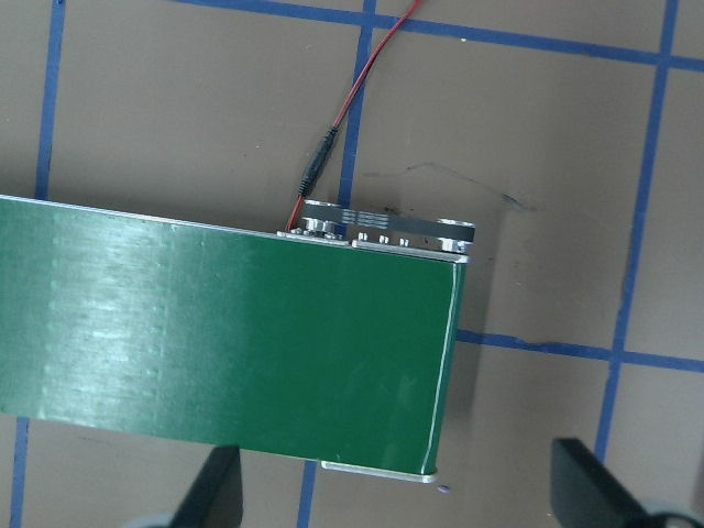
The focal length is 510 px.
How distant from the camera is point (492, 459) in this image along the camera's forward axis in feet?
1.40

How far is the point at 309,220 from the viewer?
368mm

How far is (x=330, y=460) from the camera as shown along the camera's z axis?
35.1 cm

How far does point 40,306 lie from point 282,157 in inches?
7.99

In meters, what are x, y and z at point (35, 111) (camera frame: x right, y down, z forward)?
(-0.256, -0.121, 0.404)

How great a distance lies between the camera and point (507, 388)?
42.2cm

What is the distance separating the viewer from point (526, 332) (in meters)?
0.42

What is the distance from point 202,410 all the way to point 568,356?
0.29 metres

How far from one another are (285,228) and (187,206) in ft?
0.27

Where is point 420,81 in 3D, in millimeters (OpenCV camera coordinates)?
(51, -144, 403)

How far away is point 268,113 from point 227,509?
33.2cm

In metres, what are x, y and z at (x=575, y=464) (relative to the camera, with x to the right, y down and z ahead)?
(0.056, 0.051, 0.129)

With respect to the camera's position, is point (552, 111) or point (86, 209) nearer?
point (86, 209)

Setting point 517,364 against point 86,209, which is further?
point 517,364

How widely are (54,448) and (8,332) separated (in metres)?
0.14

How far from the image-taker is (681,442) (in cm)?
42.6

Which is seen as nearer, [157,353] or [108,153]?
[157,353]

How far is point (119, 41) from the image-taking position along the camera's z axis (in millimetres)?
400

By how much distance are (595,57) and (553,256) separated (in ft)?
0.53

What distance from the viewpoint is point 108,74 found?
40.2 centimetres

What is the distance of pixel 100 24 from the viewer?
15.71 inches
